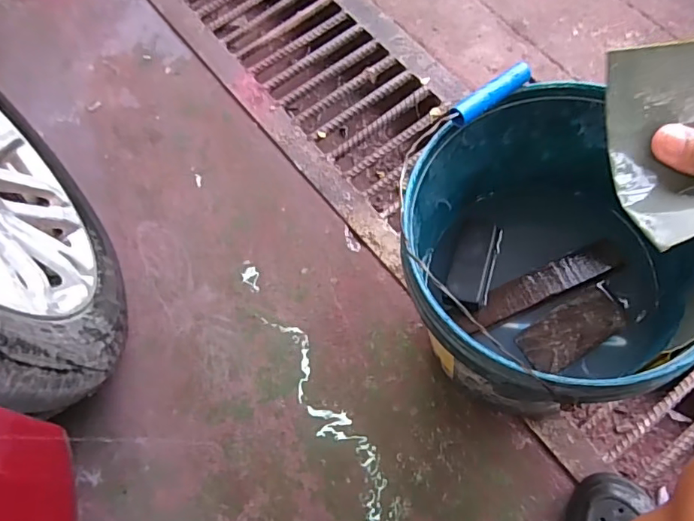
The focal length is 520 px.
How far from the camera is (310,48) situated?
105.1 cm

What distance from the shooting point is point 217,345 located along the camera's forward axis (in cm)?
83.0

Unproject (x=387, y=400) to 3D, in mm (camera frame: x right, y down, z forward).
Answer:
(62, 208, 739)

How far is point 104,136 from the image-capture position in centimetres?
105.3

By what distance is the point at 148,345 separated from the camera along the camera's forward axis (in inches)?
33.51

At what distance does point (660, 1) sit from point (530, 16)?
26.0 cm

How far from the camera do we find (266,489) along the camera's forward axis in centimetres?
73.1

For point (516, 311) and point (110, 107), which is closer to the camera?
point (516, 311)

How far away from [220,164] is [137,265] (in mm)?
224

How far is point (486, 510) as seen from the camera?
0.651 meters

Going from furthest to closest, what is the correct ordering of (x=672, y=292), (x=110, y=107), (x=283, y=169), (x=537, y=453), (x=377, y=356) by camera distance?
1. (x=110, y=107)
2. (x=283, y=169)
3. (x=377, y=356)
4. (x=537, y=453)
5. (x=672, y=292)

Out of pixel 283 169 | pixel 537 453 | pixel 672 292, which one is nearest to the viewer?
pixel 672 292

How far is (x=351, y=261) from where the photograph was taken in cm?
83.2

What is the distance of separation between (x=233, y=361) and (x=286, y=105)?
19.28 inches

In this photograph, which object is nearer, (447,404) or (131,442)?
(447,404)

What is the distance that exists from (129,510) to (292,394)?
29.1 cm

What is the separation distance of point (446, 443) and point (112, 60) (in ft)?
3.172

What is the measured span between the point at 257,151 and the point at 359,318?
0.365 meters

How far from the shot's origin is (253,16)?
1.111m

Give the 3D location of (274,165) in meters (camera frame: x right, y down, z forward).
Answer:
(-0.121, -0.161, 0.932)

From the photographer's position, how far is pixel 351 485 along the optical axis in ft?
2.297

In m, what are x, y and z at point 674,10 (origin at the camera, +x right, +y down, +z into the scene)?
(0.630, -0.474, 0.957)

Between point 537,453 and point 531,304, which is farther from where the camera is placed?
point 537,453
